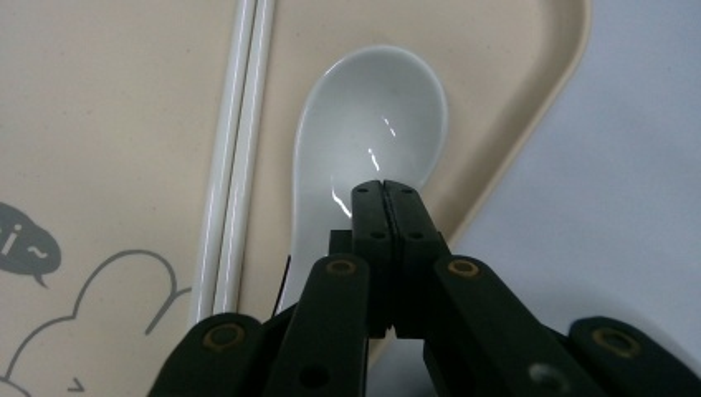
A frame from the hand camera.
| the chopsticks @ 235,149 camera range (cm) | 12 |
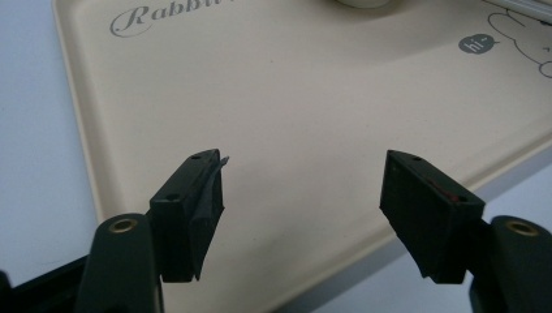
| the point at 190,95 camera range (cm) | 17 |
